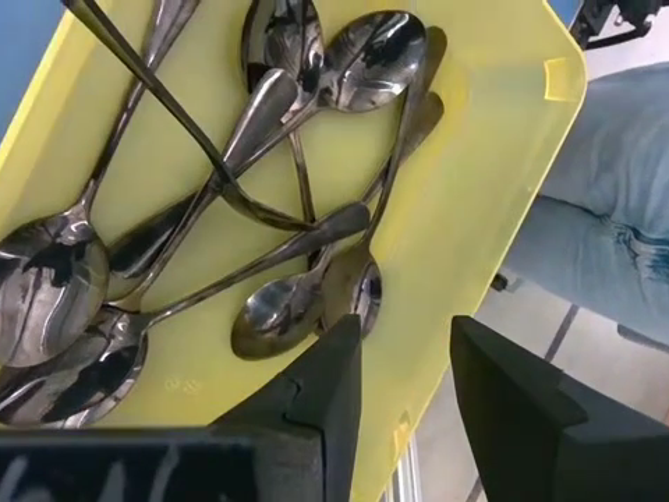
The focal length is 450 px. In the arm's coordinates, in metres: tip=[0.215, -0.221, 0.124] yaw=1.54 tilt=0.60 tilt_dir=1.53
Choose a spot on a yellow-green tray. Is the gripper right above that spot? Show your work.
Yellow-green tray: at (475, 211)
Where the gripper would land: (233, 218)
Gap right in the picture: about 0.116 m
Gap up in the picture: about -0.004 m
Picture right, in the arm's axes = (cos(yaw), sin(yaw)) = (cos(1.54), sin(1.54)) = (0.031, 1.000)
Picture up, in the arm's axes = (-sin(yaw), cos(yaw)) = (-1.000, 0.031)
Move = gap right * picture right + gap up * picture up = 0.116 * (0.031, 1.000) + (-0.004) * (-1.000, 0.031) = (0.008, 0.116) m
New position = tip + move = (0.215, -0.221) + (0.008, 0.116) = (0.223, -0.105) m
Length of the move = sqrt(0.008^2 + 0.116^2) = 0.116 m
Lined up (within 0.02 m)? 0.116 >= 0.02, so no
